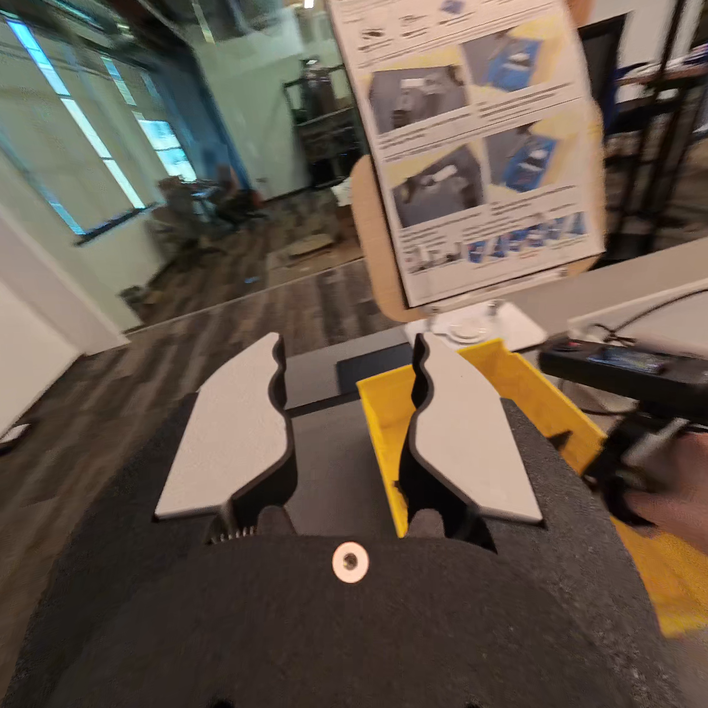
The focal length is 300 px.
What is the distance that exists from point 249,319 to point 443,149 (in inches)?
92.89

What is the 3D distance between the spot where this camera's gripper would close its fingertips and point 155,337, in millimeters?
3176

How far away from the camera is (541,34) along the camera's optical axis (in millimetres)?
375

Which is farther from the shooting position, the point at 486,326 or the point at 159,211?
the point at 159,211

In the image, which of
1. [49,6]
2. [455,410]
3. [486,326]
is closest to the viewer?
[455,410]

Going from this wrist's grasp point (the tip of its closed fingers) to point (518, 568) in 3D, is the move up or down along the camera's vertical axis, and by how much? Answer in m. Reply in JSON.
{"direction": "down", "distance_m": 0.046}

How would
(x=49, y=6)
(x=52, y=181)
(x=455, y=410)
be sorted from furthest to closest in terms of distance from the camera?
(x=49, y=6) → (x=52, y=181) → (x=455, y=410)

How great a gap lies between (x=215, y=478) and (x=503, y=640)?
0.058 meters

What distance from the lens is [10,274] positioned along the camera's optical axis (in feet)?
7.523

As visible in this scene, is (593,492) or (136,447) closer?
(593,492)

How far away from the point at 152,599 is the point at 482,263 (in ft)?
1.563

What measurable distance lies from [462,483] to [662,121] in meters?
4.961

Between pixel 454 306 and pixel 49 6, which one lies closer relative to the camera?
pixel 454 306

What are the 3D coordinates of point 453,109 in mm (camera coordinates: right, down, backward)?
(128, -316, -383)

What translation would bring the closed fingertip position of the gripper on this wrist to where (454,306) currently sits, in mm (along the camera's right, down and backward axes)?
(149, -60, -292)

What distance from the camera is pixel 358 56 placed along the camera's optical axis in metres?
0.387

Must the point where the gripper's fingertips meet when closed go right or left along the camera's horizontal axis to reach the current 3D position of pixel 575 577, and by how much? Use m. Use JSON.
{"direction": "right", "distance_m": 0.039}

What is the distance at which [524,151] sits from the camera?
1.297ft

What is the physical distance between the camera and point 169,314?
122.10 inches

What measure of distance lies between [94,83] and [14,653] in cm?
643.2

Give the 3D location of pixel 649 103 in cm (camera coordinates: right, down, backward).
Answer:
(137.6, -116.6, -138.3)

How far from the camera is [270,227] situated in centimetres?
494.7

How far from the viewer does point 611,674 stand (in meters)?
0.039

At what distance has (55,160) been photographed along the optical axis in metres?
3.270

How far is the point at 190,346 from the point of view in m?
2.421

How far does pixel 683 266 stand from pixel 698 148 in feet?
12.728

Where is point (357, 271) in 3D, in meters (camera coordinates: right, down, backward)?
(0.032, -0.752, -2.697)
